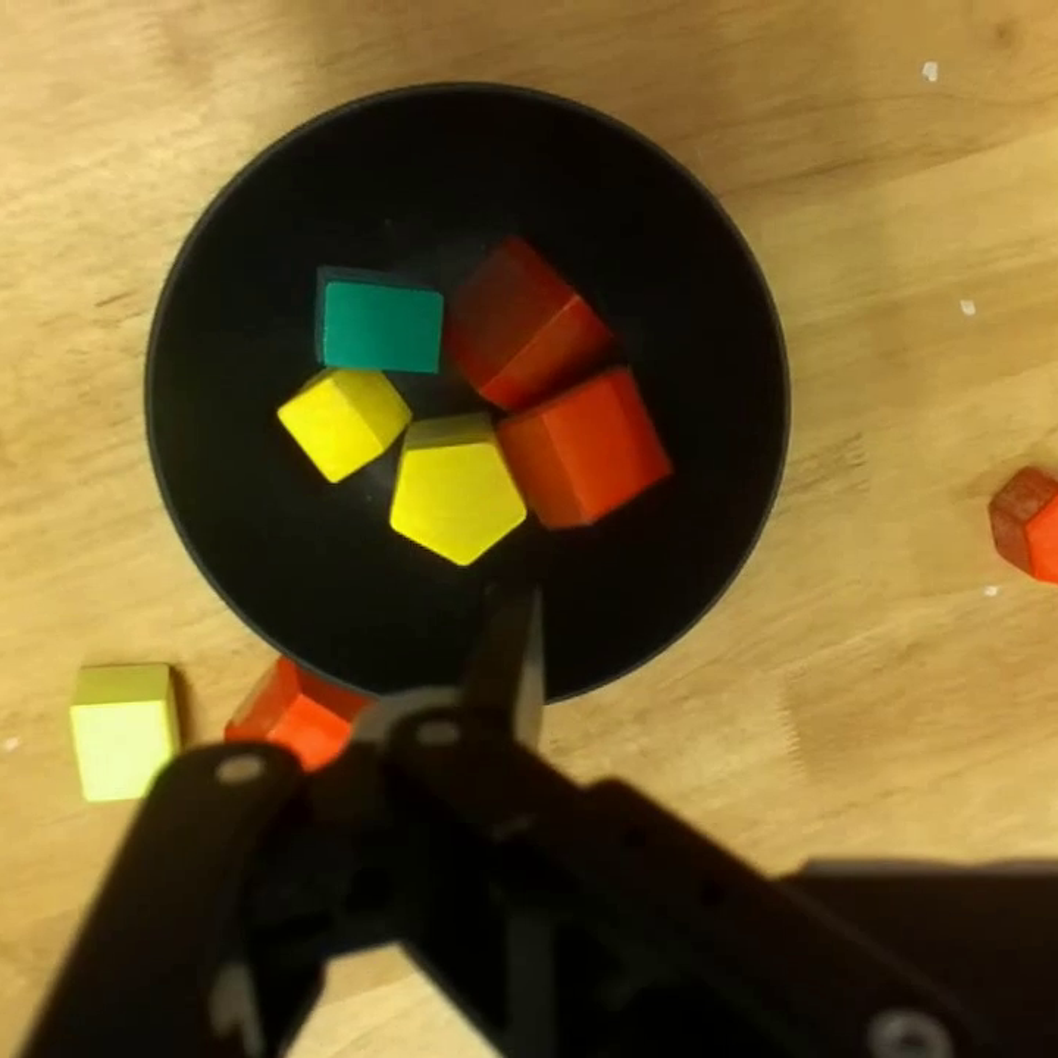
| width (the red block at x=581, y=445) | 0.04 m. |
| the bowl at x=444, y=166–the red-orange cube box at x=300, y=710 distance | 0.17 m. |
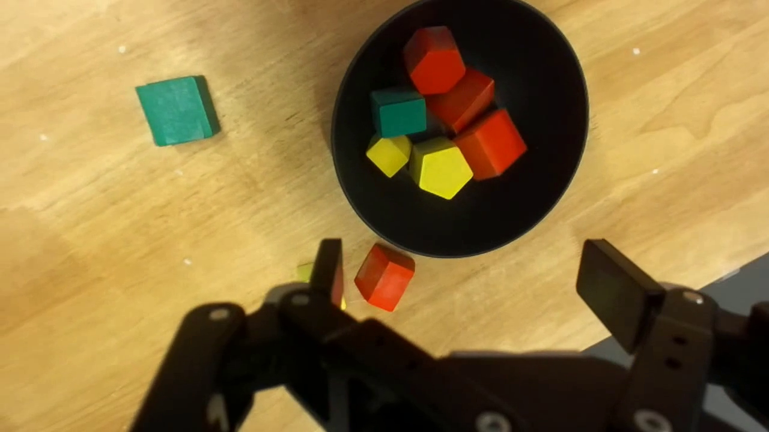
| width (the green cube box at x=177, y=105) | 0.04 m. |
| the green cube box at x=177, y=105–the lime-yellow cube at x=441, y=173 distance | 0.18 m. |
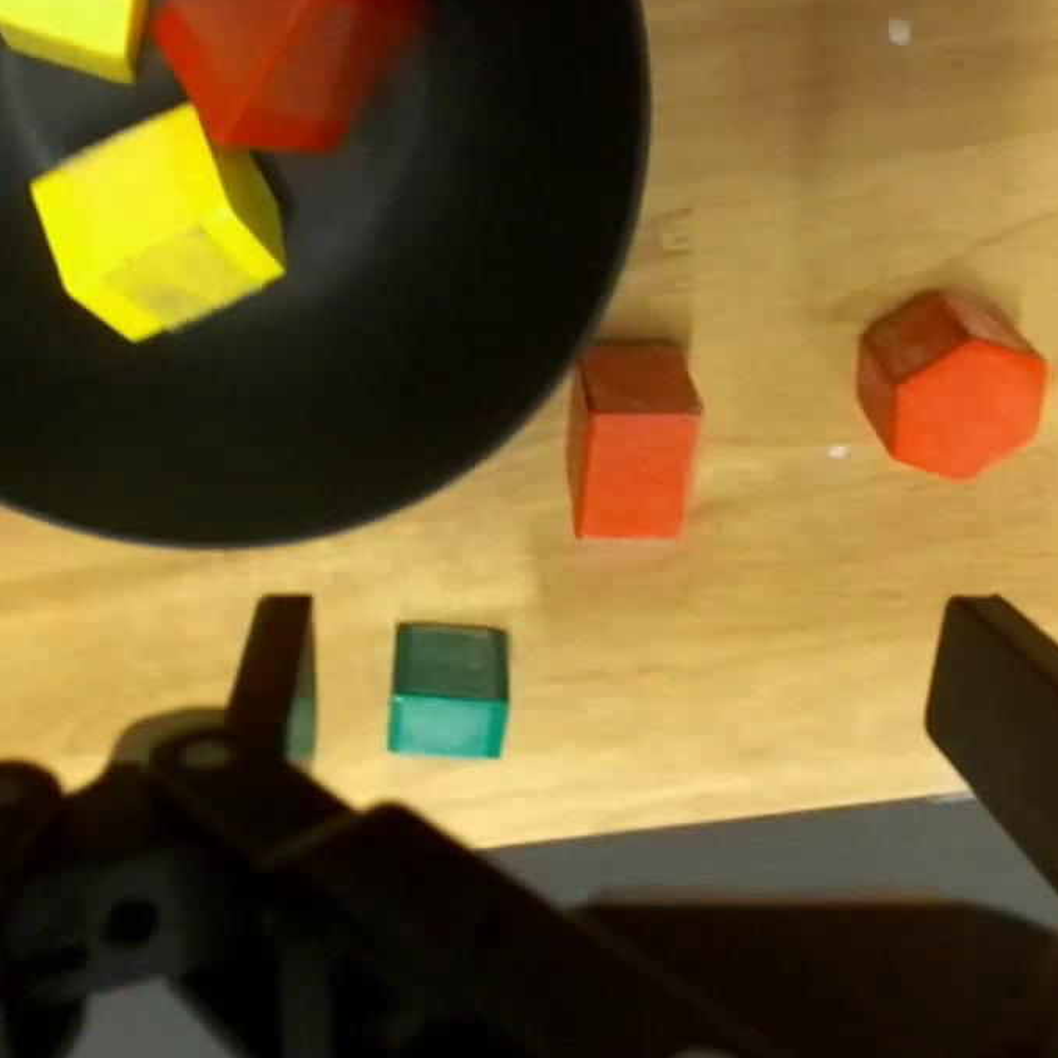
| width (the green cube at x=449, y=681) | 0.03 m. |
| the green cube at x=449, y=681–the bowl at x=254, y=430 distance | 0.10 m. |
